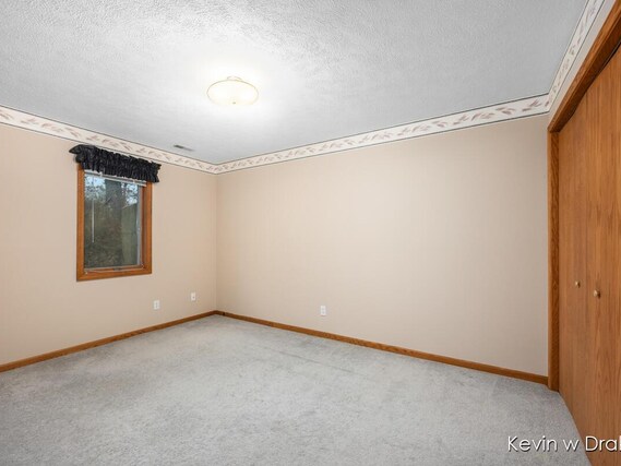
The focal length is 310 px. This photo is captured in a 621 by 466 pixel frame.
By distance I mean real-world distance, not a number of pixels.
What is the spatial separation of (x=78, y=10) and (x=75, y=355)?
3.14 meters

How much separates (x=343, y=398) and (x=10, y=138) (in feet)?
12.4

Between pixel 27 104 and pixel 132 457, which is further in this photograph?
pixel 27 104

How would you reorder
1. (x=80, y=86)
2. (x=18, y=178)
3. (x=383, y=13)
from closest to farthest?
1. (x=383, y=13)
2. (x=80, y=86)
3. (x=18, y=178)

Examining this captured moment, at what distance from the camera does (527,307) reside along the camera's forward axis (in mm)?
2736

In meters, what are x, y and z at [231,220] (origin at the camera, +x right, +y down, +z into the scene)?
(-1.22, -0.19, 4.79)

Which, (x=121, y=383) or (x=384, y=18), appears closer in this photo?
(x=384, y=18)

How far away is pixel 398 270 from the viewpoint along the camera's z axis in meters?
3.36

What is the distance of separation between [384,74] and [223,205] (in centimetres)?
331

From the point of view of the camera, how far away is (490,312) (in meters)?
2.89

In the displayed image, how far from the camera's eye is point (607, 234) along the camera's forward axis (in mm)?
1556

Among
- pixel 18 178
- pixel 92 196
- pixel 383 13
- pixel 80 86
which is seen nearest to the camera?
pixel 383 13

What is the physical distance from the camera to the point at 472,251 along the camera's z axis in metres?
2.98

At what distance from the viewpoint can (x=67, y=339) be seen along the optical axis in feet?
10.6

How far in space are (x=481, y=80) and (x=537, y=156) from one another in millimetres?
863

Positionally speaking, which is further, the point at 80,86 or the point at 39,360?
the point at 39,360

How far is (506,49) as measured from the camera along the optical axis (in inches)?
80.0

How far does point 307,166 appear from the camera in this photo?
4.05 metres

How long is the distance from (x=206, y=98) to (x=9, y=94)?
1618 millimetres

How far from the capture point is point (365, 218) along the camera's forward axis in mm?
3583

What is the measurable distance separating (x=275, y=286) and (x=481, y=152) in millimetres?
2915

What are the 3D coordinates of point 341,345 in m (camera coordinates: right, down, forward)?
(0.35, 1.30, 3.61)

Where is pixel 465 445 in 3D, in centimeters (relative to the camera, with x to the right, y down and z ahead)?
(92, 126, 186)
